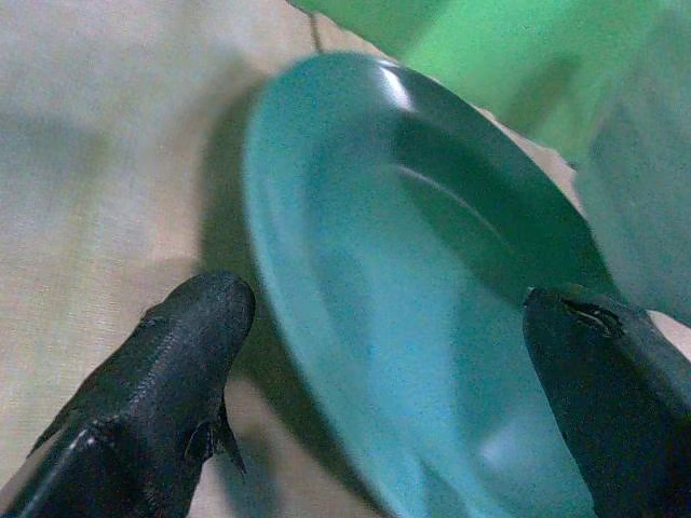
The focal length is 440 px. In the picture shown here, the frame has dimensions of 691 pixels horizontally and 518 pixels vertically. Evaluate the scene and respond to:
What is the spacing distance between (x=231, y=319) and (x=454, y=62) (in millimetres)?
308

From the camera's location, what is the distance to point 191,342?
0.072 meters

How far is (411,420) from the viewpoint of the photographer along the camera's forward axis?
13.5cm

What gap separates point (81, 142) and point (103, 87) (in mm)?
28

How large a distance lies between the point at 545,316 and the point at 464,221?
0.139m

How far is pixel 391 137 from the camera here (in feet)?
0.674

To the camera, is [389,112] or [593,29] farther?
[593,29]

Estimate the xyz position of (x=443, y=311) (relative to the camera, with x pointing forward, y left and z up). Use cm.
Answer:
(17.3, -3.7, -2.1)

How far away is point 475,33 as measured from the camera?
12.30 inches

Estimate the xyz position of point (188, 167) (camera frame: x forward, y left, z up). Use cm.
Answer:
(14.6, 5.3, 3.0)

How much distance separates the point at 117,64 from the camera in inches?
6.07

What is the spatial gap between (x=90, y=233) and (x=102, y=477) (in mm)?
77

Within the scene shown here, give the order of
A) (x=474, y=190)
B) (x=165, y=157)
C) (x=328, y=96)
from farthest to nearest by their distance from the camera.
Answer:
(x=474, y=190) → (x=328, y=96) → (x=165, y=157)

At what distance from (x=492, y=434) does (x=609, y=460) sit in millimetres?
84

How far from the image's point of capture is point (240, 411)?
109 mm

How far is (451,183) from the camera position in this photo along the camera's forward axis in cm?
23.0

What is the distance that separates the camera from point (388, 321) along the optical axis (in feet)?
0.499

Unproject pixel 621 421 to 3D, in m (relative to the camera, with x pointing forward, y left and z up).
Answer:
(0.067, -0.042, -0.025)

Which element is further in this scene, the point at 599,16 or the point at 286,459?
the point at 599,16

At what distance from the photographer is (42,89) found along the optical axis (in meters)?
0.131

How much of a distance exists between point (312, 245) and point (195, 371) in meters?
0.082

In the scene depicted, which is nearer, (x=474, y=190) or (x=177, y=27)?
(x=177, y=27)

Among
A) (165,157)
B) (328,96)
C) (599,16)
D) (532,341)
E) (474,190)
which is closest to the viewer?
(532,341)
